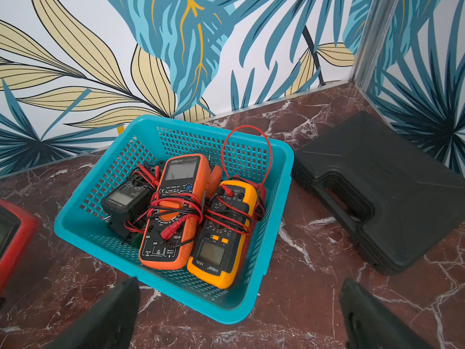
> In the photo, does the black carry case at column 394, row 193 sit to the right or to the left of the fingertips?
Right
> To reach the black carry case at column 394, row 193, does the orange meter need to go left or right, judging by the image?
Right
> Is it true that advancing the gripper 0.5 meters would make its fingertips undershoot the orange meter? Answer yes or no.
No
